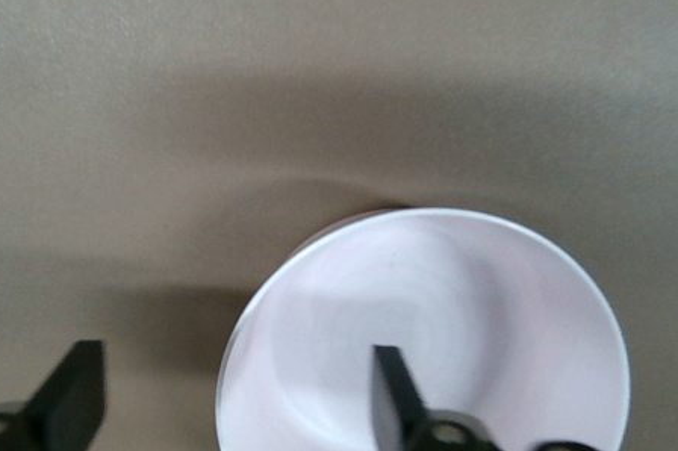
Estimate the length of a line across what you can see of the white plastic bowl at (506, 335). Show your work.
Real size ≈ 12.5 cm
Opposite edges: (217, 402), (606, 307)
Size in the image = sqrt((606 - 217)^2 + (402 - 307)^2) = 400 px
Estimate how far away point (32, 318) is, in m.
0.21
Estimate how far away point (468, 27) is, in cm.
19.7
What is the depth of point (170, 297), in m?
0.21
